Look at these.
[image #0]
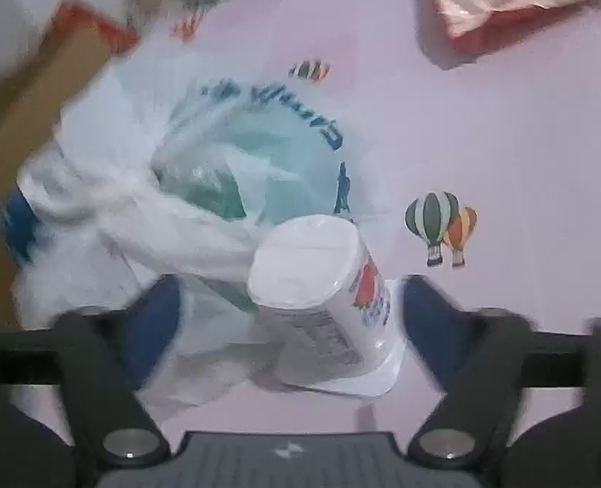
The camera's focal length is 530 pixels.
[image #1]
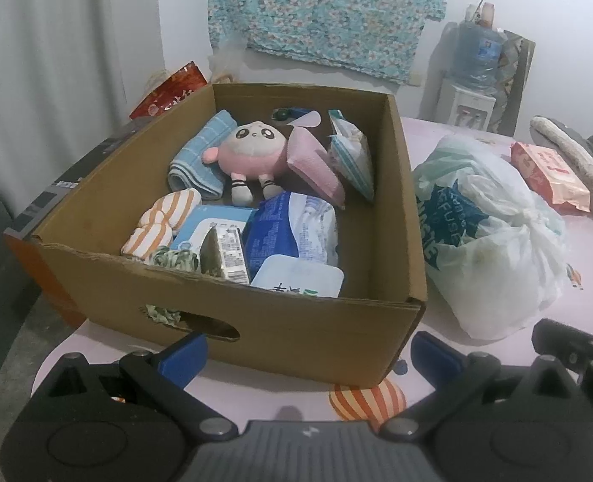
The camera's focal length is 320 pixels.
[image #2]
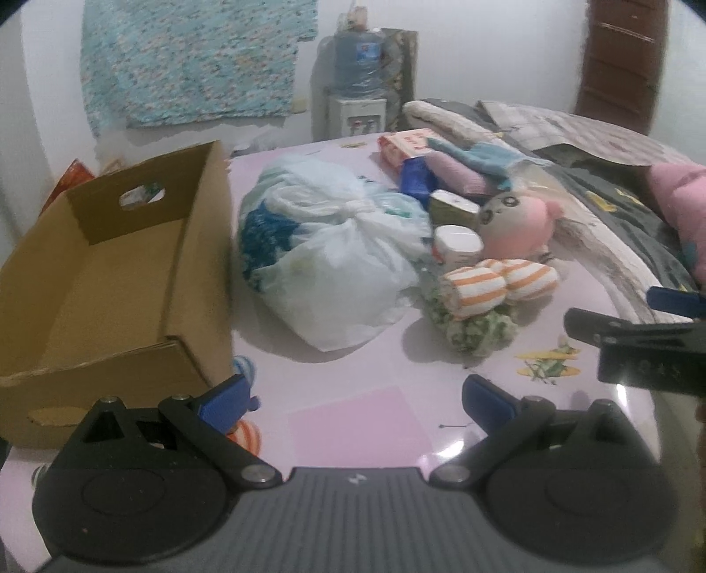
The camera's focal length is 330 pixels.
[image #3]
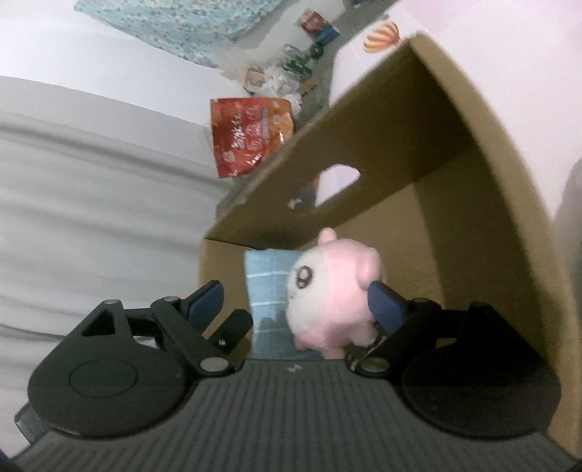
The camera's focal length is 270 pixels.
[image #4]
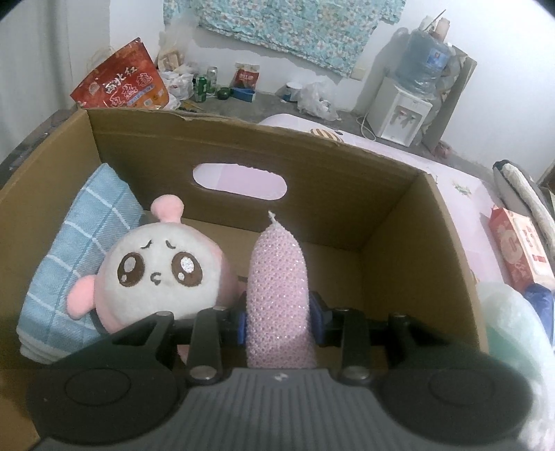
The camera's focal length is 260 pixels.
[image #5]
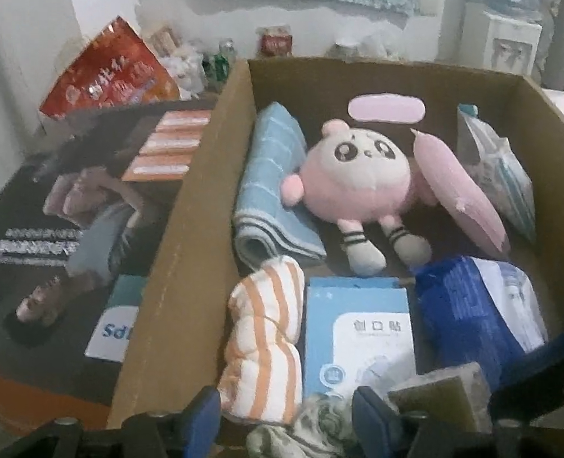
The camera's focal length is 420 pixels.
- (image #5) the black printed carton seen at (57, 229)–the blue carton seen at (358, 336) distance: 41.6 cm
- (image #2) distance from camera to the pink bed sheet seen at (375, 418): 27.2 cm
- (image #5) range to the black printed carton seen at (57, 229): 49.1 cm
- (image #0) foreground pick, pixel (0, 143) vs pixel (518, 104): Pixel (518, 104)
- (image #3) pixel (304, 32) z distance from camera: 128.0 cm
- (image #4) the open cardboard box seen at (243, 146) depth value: 18.1 cm
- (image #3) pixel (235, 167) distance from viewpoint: 134.8 cm
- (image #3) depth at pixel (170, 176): 129.8 cm
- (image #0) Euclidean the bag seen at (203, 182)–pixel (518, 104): 19.4 cm
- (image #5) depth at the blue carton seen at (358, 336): 26.3 cm
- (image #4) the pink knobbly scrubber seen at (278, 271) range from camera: 12.8 cm
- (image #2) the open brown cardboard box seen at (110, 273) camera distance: 39.1 cm
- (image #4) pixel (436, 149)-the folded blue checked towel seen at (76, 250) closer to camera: The folded blue checked towel seen at (76, 250)
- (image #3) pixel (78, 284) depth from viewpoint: 91.0 cm
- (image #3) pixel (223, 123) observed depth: 129.5 cm
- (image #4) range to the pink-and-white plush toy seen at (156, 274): 13.1 cm
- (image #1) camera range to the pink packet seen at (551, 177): 41.4 cm
